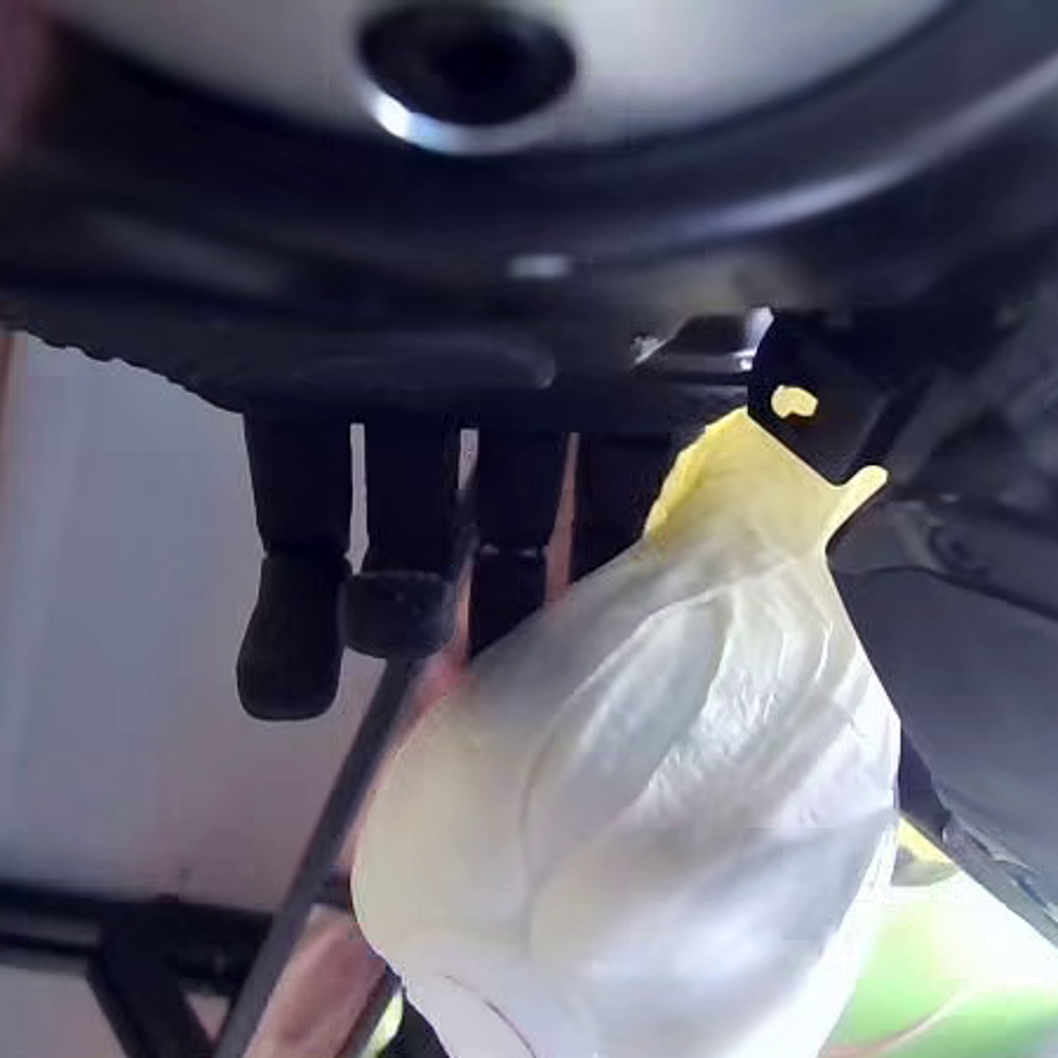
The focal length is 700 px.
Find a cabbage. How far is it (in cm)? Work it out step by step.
Position in the image: (652, 835)
Endpoints: (517, 631), (865, 947)
Size in the image = sqrt((865 - 517)^2 + (947 - 631)^2) = 470 px
Real size: about 5.9 cm
Distance from the camera = focal length * real size / size in the image = 700 * 5.9 / 470 = 8.8 cm
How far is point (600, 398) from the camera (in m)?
0.104
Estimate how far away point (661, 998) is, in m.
0.083
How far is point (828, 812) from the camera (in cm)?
8.6
